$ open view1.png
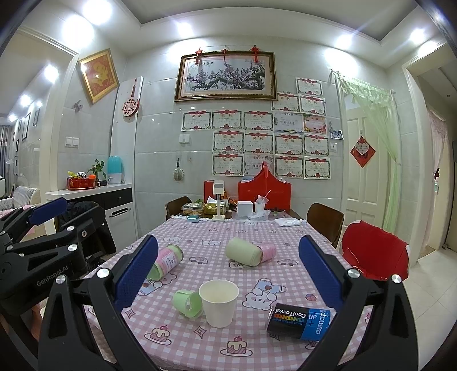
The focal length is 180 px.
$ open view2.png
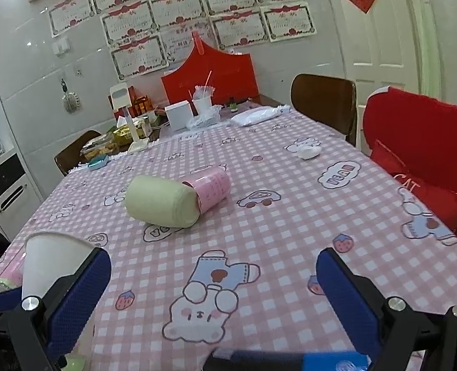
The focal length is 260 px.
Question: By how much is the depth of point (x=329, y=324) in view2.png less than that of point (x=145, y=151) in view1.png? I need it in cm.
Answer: 138.5 cm.

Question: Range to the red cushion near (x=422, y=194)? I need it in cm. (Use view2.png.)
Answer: 43.6 cm.

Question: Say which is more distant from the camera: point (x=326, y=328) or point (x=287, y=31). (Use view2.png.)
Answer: Point (x=287, y=31).

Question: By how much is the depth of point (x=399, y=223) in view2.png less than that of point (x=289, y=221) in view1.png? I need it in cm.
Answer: 65.5 cm.

